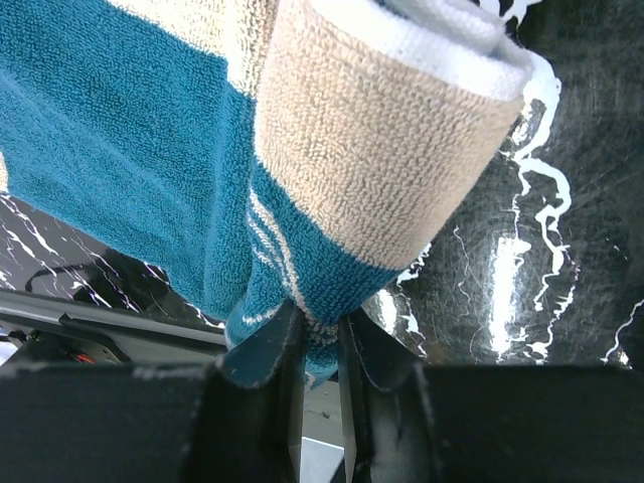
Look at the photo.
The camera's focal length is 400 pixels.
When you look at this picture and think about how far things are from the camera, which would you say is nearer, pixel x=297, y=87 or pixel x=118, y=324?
pixel x=297, y=87
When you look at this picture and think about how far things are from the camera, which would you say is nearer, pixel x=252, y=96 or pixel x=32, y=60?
pixel x=252, y=96
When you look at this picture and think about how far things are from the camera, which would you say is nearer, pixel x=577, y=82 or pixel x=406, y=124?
pixel x=406, y=124
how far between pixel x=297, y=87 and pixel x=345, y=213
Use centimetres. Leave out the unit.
3
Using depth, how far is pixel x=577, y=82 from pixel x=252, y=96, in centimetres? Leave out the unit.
10
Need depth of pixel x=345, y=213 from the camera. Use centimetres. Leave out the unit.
10
